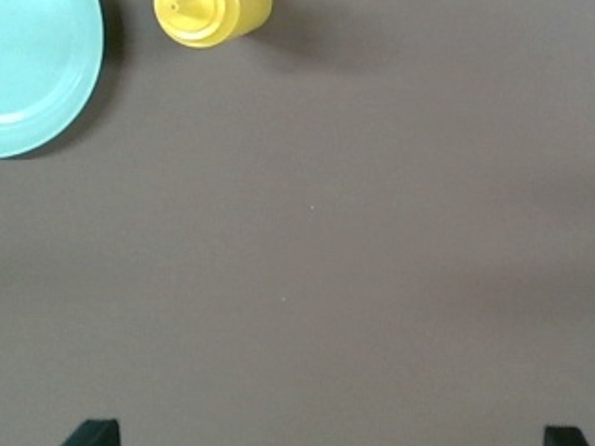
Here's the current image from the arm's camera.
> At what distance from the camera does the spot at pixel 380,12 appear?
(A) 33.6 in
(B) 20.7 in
(B)
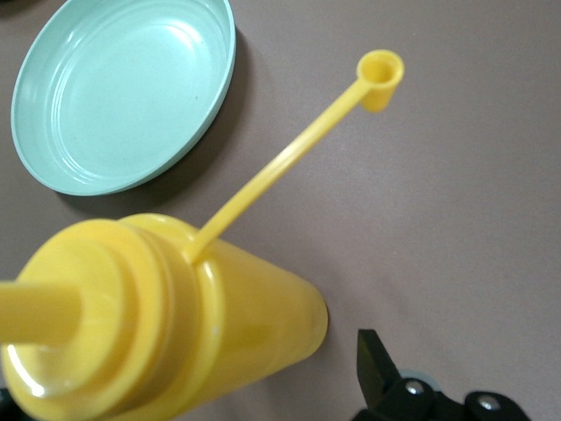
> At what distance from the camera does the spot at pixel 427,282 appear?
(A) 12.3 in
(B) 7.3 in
(B)
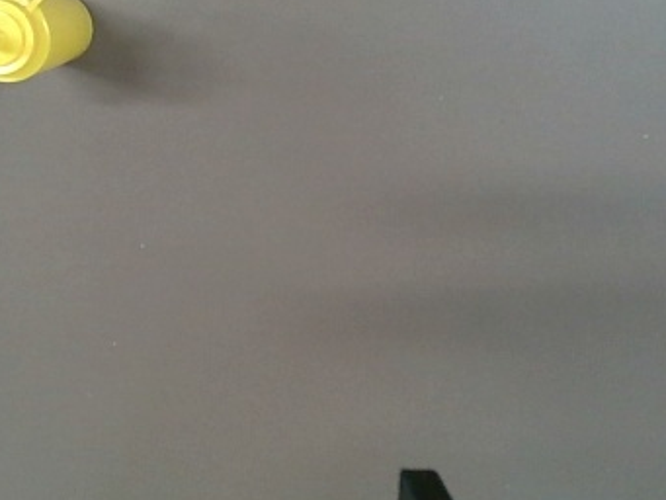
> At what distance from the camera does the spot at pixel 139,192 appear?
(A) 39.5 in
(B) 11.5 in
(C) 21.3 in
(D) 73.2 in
(C)
